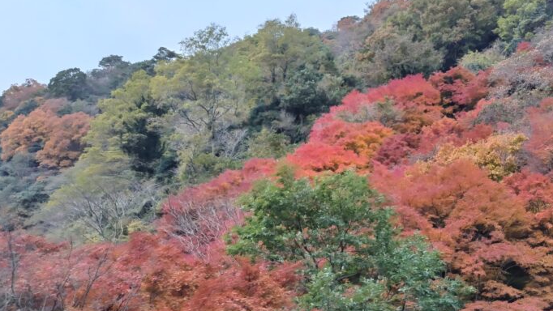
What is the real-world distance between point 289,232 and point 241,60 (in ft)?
73.9

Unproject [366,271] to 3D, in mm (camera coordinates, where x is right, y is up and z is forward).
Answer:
(1866, -2418, 10215)

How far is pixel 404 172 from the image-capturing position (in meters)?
16.4

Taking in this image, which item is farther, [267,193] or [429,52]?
[429,52]

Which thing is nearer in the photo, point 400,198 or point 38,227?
point 400,198

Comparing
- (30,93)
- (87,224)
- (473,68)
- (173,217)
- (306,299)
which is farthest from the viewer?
(30,93)

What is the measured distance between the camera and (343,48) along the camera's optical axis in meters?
43.6

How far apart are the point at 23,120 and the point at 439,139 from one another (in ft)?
127

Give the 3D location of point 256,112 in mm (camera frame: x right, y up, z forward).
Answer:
(-1167, 2653, 31259)

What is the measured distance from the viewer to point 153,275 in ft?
27.0

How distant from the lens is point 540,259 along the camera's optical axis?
39.9 ft

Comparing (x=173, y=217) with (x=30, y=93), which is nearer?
(x=173, y=217)

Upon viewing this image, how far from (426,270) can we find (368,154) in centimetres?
1106

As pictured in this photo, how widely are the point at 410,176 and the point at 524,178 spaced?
333 centimetres

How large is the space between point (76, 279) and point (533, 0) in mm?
32256

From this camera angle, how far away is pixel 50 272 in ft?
25.7

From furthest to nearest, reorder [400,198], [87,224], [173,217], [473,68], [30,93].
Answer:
[30,93] > [473,68] > [87,224] > [173,217] > [400,198]

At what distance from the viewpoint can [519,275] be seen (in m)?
13.0

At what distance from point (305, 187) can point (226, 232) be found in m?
4.82

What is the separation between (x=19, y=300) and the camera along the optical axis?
7564 millimetres

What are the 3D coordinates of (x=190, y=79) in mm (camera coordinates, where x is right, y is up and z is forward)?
(-4737, 4197, 28706)

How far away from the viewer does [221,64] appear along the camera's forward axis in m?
31.3

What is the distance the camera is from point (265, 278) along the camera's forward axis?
8.70 m
